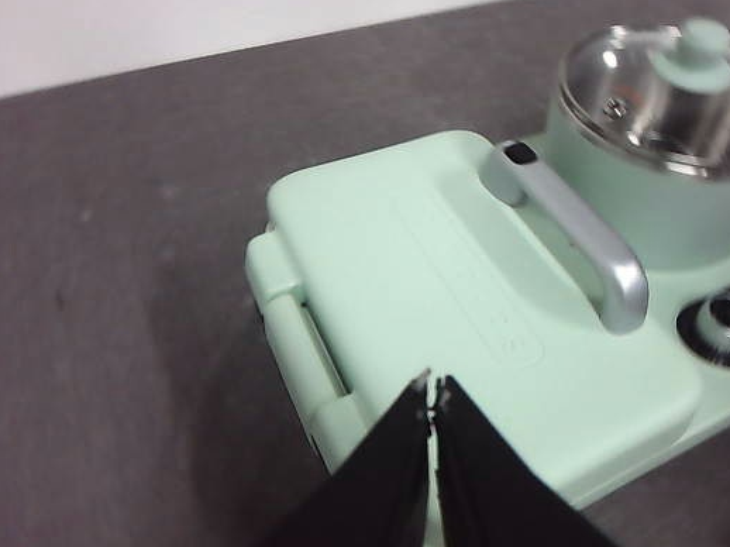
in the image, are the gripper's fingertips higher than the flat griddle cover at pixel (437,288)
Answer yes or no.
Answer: No.
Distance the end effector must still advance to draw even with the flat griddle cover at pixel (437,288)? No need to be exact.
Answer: Approx. 0.23 metres.
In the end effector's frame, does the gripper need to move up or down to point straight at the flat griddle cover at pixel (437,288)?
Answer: Down.
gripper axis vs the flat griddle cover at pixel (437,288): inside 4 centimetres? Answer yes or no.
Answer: No
